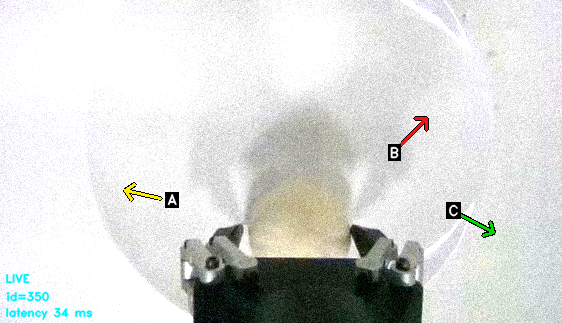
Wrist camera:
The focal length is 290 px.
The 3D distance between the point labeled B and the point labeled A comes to 26 cm.
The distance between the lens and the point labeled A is 22 cm.
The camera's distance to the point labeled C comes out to 26 cm.
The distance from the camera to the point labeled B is 25 cm.
